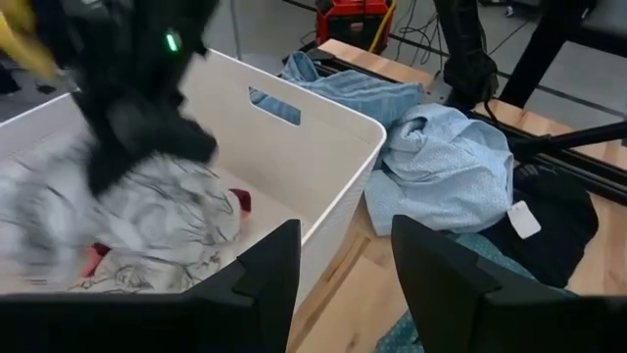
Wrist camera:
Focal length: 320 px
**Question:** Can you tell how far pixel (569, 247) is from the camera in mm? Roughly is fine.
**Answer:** 476

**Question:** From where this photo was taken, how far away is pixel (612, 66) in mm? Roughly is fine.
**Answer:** 2562

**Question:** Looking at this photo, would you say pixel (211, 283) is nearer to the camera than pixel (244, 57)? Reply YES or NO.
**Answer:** YES

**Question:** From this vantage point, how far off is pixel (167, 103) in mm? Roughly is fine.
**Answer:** 231

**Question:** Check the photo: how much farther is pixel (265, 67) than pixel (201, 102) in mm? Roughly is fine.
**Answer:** 1913

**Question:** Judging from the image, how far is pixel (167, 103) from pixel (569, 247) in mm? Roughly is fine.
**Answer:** 574

